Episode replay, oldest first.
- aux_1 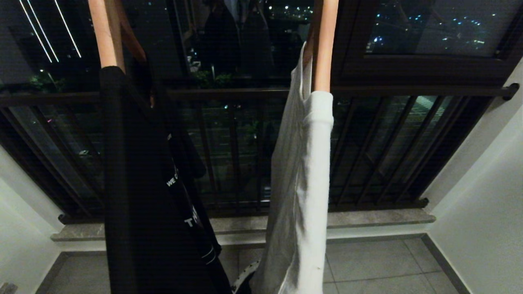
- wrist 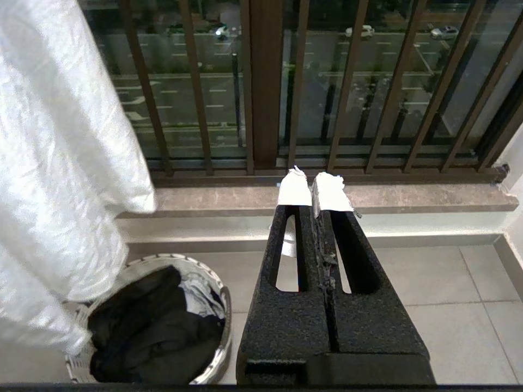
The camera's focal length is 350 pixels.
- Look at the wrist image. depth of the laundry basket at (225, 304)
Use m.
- Roughly 0.836 m from the viewpoint.
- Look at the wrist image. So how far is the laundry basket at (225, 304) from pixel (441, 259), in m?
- I'd say 0.890 m.
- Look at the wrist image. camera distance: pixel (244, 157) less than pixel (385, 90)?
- No
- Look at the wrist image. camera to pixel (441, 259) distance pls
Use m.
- About 1.285 m.
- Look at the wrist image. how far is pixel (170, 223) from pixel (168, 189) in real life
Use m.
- About 0.133 m.
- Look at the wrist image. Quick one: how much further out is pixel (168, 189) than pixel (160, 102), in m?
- Pixel (168, 189) sits 0.159 m further back.
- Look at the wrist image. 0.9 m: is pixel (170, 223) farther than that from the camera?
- Yes
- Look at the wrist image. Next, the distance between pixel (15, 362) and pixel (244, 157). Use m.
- They're about 0.910 m apart.
